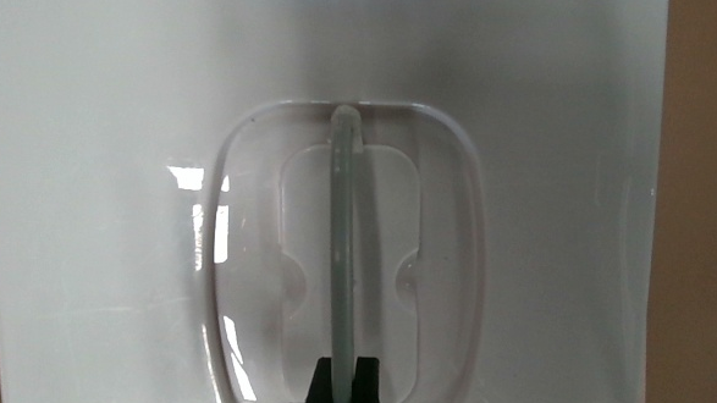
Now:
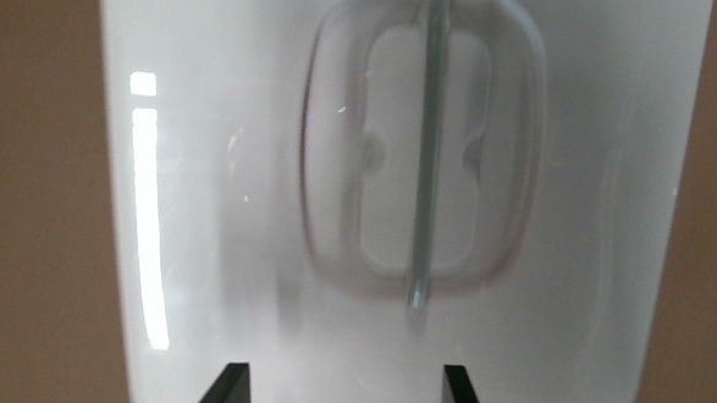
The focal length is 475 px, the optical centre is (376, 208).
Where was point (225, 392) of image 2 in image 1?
on the gripper
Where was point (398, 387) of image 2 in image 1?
out of view
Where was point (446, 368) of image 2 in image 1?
on the gripper
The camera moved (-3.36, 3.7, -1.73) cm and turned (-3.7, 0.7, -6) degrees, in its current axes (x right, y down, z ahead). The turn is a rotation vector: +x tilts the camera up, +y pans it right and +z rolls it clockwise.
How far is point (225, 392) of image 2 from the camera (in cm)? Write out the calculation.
Match in image 1: it moves with the camera, so can't triangulate
Estimated depth ≈ 13.6 cm
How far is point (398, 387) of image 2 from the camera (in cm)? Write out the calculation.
Match in image 1: out of view, so can't triangulate
Estimated depth ≈ 22.7 cm
